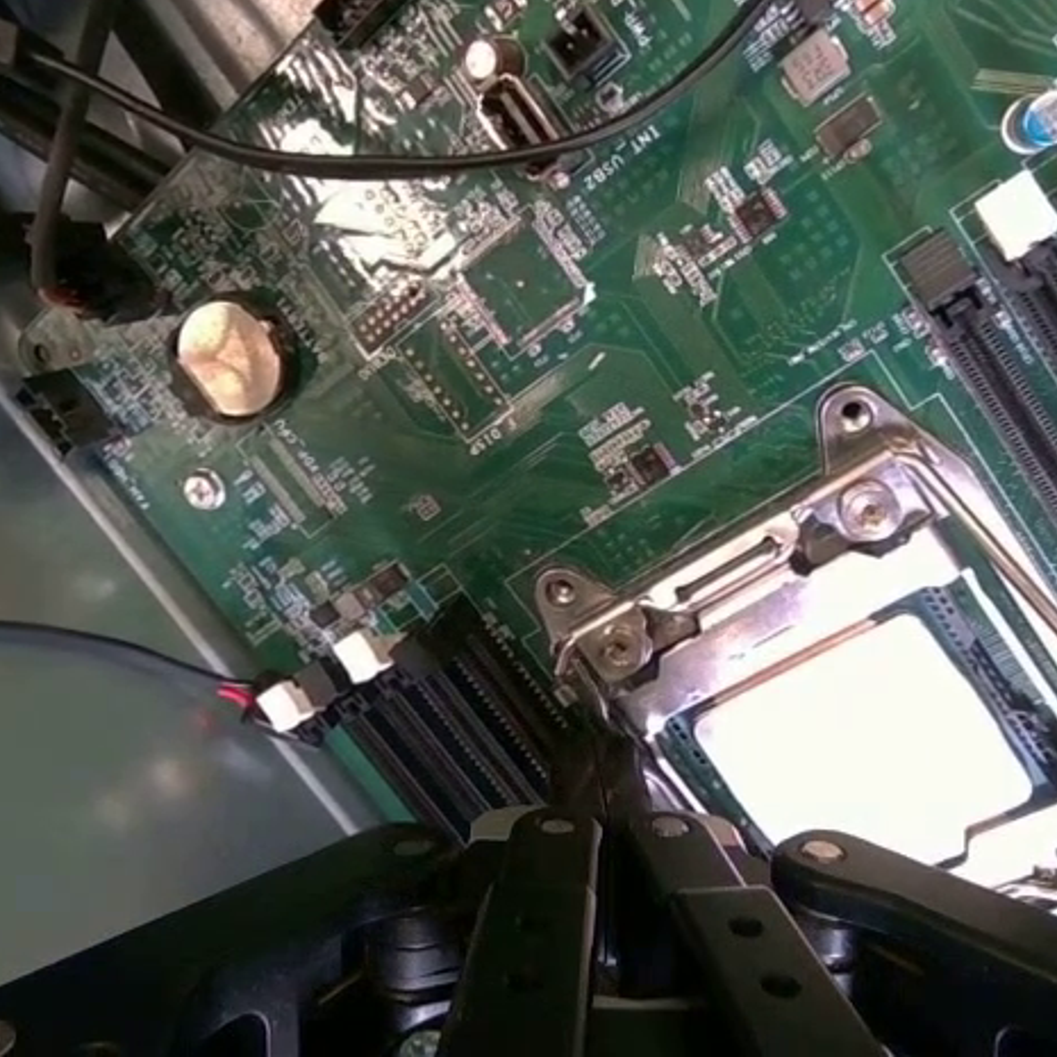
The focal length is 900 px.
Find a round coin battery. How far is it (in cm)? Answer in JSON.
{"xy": [232, 358], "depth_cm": 15.4}
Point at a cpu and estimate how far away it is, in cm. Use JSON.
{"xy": [887, 730], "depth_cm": 14.3}
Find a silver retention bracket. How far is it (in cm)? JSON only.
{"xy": [696, 592], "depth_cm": 14.6}
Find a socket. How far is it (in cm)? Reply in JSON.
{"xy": [844, 478], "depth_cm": 13.5}
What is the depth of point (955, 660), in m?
0.14
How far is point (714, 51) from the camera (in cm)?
11.2
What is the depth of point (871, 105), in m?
0.12
